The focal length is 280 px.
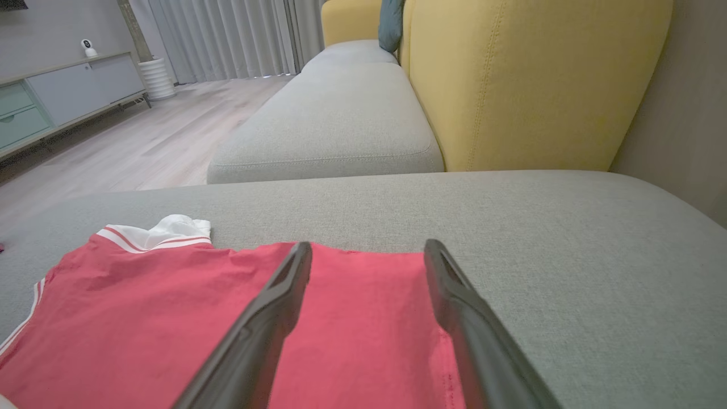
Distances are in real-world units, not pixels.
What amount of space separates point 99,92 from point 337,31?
2.012 meters

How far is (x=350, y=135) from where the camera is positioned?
0.645 meters

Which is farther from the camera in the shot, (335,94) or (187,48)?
(187,48)

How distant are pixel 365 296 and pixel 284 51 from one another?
3837 mm

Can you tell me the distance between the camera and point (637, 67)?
16.68 inches

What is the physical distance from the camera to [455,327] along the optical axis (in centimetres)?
7.8

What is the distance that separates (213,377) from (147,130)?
267.4 cm

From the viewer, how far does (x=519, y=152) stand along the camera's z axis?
0.522 metres

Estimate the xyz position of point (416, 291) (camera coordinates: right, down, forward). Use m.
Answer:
(0.043, 0.053, 0.233)

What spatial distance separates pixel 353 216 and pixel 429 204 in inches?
3.94

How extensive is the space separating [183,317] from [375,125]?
0.573 m

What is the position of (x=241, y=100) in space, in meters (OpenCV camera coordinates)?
(-1.127, -1.178, 2.556)

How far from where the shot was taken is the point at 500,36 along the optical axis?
1.395 ft

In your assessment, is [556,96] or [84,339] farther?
[556,96]

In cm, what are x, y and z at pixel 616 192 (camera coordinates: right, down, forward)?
(35.1, -4.9, 37.7)

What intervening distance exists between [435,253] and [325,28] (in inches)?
117.12

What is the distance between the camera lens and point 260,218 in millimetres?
363

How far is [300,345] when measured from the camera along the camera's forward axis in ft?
0.715

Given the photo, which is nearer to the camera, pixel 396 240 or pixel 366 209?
pixel 396 240

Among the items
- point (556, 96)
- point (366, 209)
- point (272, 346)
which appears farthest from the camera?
point (556, 96)

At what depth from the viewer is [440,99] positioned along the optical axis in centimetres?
68.2

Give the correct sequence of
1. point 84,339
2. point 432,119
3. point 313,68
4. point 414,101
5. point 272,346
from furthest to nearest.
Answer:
point 313,68 > point 414,101 > point 432,119 > point 84,339 > point 272,346

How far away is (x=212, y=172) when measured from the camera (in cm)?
64.5
